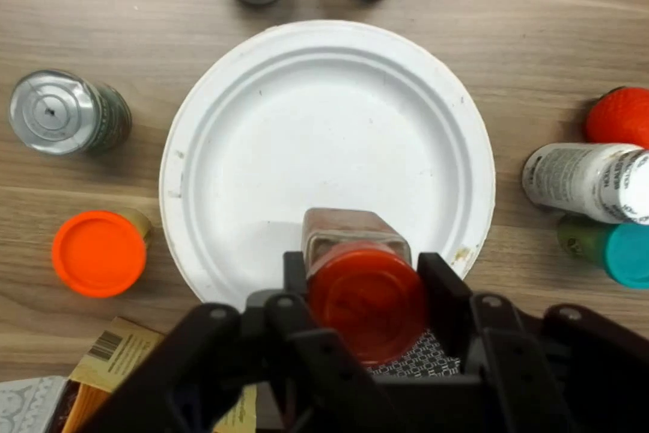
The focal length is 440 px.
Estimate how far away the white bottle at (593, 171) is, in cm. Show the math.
Actual span ≈ 4.4 cm
Opposite edges: (593, 218), (594, 143)
Span in the image = √((594 − 593)² + (218 − 143)²) = 75 px
Distance from the camera = focal length × actual span ÷ span in the image = 440 × 4.4 ÷ 75 = 25.8 cm
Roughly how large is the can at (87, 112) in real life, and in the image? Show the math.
Actual span ≈ 7.0 cm
Opposite edges: (9, 112), (130, 112)
Span in the image = 130 − 9 = 121 px
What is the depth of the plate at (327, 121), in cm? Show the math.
Actual span ≈ 21.2 cm
Opposite edges: (159, 182), (486, 133)
Span in the image = √((486 − 159)² + (182 − 133)²) = 331 px
Distance from the camera = focal length × actual span ÷ span in the image = 440 × 21.2 ÷ 331 = 28.2 cm
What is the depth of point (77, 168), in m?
0.295
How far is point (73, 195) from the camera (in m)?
0.298
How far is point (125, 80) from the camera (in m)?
0.287
